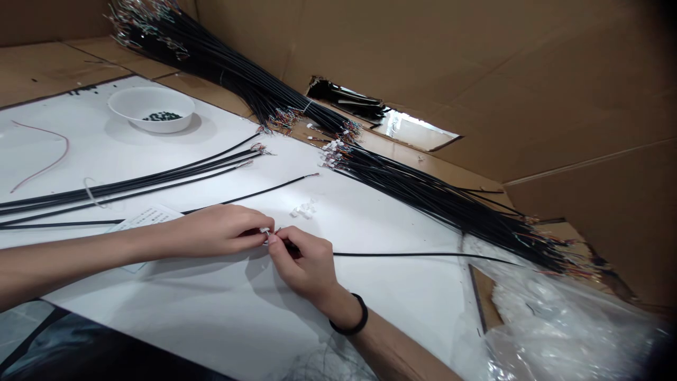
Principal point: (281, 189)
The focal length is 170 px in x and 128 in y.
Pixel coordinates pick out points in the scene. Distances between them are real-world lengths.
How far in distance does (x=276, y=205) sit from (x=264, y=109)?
281 mm

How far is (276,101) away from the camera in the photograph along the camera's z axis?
0.362m

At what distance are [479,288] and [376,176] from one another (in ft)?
0.947

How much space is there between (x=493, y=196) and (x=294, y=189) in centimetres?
51.7

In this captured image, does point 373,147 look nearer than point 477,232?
No

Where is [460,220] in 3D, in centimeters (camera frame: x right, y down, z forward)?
(35.0, 8.1, 32.7)

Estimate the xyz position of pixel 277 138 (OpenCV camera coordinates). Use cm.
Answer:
(-0.9, -14.6, 35.9)

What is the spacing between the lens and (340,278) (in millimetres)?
242

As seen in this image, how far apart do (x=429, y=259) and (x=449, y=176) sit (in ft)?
0.981

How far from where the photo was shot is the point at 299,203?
0.282m

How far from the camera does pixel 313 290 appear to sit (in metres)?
0.171

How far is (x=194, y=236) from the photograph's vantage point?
0.159 meters

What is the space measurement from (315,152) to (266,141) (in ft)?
0.356

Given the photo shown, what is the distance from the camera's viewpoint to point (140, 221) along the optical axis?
8.02 inches

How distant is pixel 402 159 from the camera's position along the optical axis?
0.430 metres

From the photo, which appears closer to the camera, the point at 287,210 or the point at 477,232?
the point at 287,210

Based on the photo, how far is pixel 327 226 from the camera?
27.5 centimetres

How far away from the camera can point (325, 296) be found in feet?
0.567

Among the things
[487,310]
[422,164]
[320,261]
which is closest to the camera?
[320,261]

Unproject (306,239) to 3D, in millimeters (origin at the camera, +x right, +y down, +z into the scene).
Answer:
(26, 71, 180)

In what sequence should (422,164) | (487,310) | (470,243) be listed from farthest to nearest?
(422,164)
(470,243)
(487,310)

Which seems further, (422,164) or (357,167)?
(422,164)

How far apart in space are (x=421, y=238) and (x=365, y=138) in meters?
0.336
